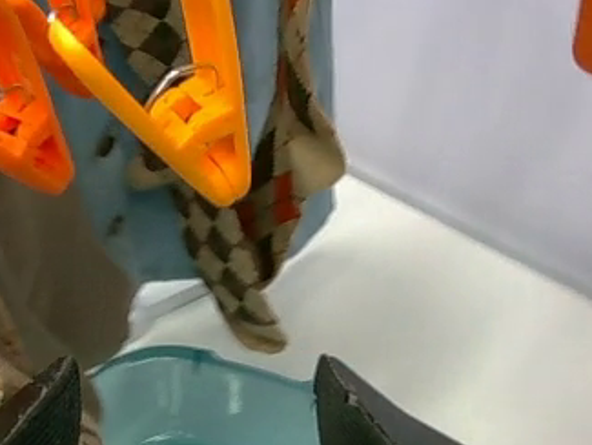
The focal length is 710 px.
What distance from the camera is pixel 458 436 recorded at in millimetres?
618

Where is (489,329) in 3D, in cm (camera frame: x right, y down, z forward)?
(18.6, 10.5, 71.6)

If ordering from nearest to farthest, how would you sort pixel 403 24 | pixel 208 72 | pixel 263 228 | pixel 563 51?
pixel 208 72 < pixel 263 228 < pixel 563 51 < pixel 403 24

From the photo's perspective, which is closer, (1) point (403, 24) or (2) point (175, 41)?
(2) point (175, 41)

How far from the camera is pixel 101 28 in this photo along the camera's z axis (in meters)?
0.434

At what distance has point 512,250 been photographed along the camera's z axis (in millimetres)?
811

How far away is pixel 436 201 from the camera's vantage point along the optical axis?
86.6cm

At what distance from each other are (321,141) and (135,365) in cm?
23.7

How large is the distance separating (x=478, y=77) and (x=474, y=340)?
10.54 inches

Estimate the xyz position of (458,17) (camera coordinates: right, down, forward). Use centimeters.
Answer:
(15.8, -20.2, 75.2)

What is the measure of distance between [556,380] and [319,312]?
0.225 metres

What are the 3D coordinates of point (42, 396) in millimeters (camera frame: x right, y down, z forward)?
(-43, 30, 116)

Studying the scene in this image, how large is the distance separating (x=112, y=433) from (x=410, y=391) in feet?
0.884

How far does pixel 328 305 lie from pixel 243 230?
0.227 metres

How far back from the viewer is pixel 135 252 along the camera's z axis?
1.883ft

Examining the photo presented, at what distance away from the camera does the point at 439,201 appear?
34.09 inches

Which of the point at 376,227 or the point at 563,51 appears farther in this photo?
the point at 376,227

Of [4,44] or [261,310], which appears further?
[261,310]

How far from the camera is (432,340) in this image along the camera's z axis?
70.0 centimetres

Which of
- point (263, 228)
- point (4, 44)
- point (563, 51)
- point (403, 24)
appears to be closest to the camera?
point (4, 44)

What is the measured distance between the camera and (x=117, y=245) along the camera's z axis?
0.546 metres

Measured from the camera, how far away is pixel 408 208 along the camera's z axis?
2.798 ft

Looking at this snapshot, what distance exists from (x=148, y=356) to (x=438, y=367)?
277mm
